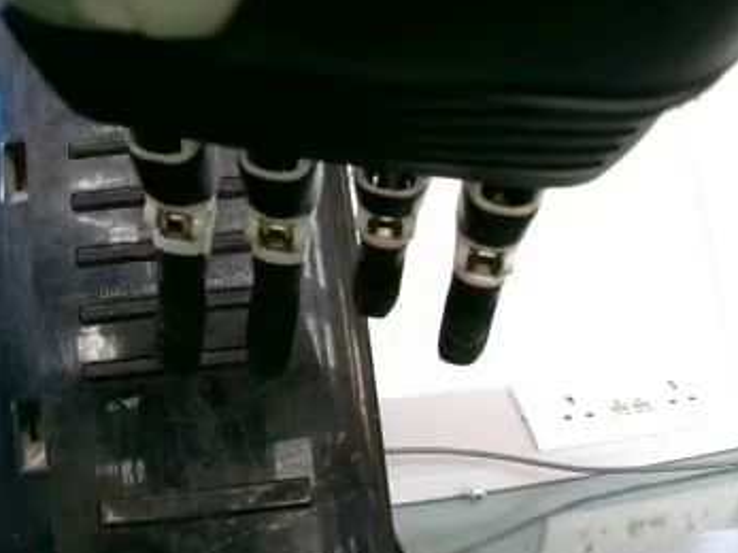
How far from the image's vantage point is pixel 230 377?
228mm

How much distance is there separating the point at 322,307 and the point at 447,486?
512 mm

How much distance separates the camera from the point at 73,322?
0.736ft

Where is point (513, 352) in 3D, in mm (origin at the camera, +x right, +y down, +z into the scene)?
(147, 76, 781)

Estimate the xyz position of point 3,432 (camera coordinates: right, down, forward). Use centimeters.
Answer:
(-11.5, 4.9, 22.5)

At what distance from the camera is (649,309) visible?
2.581 ft

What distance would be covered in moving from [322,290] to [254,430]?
4.8 cm

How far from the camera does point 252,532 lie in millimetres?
219

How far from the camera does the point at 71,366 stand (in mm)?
221

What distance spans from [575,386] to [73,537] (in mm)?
626

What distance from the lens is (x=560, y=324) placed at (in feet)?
2.58

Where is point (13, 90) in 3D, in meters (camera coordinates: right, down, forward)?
(-0.119, -0.064, 0.242)

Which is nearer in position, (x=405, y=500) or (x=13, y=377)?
(x=13, y=377)

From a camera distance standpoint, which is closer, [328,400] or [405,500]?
[328,400]

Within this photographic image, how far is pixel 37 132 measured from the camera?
0.757 ft

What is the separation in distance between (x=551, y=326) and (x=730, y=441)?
218 millimetres

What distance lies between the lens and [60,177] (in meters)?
0.23

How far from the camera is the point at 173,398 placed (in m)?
0.22

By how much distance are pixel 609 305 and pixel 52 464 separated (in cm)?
67.2

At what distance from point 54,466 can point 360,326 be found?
0.340ft
